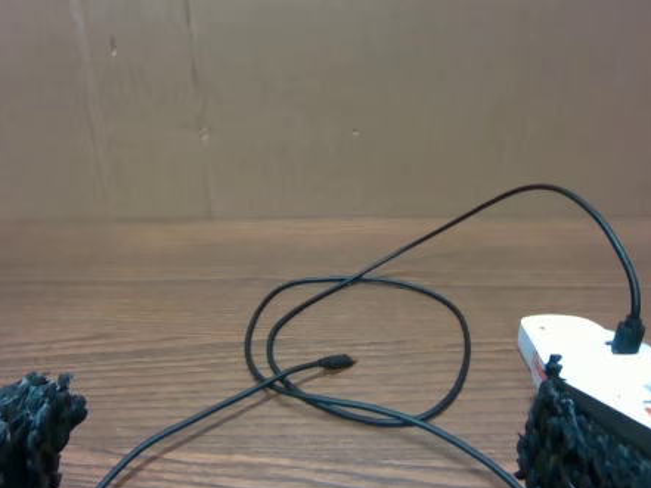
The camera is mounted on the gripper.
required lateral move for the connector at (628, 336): right
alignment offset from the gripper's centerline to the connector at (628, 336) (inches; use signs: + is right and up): 7.6, -4.2
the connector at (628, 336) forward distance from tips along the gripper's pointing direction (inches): 6.3
